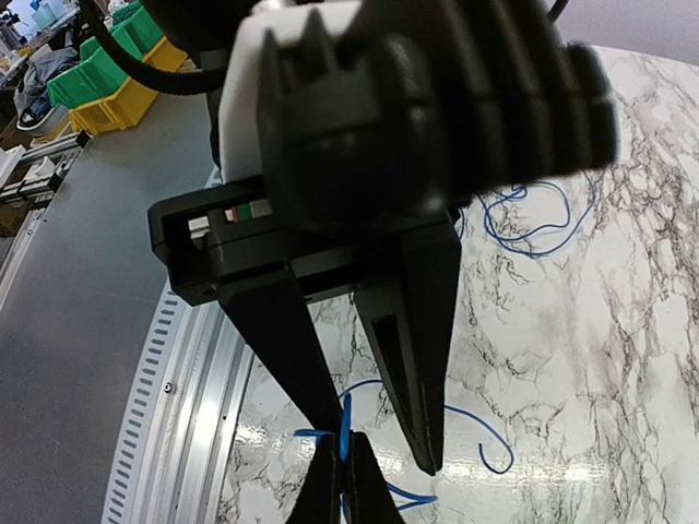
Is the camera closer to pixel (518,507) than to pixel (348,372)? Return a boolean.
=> true
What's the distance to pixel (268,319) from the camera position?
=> From where the picture was taken, pixel (268,319) is about 9.6 cm away.
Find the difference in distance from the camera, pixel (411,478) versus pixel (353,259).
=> Relative to the camera, pixel (411,478) is deeper than pixel (353,259) by 11.8 cm.
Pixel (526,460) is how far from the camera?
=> Judging by eye, pixel (526,460) is 22.0 cm from the camera.
